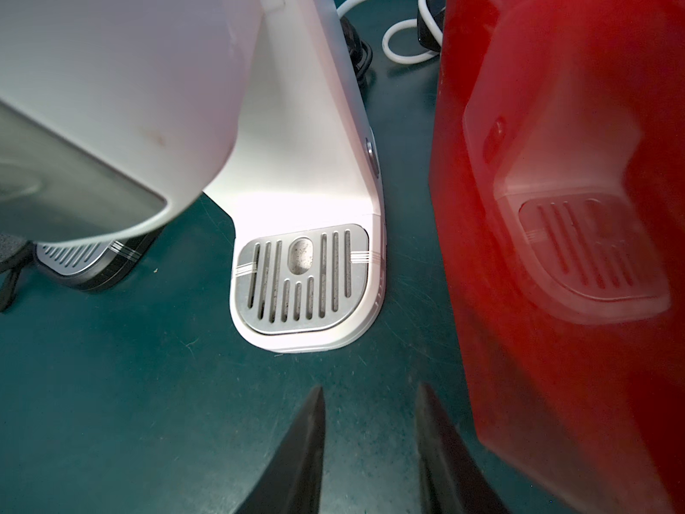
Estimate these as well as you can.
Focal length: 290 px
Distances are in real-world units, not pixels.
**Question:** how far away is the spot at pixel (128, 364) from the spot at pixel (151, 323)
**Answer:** 3.3 cm

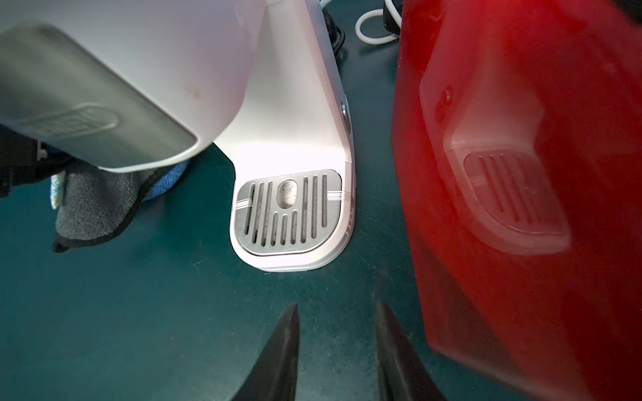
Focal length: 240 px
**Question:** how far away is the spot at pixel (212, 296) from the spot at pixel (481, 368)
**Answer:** 22.0 cm

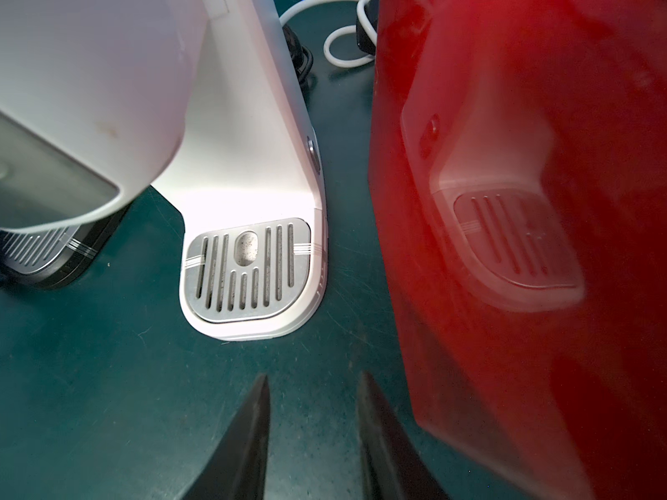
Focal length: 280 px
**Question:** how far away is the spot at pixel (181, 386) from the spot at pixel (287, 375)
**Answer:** 8.2 cm

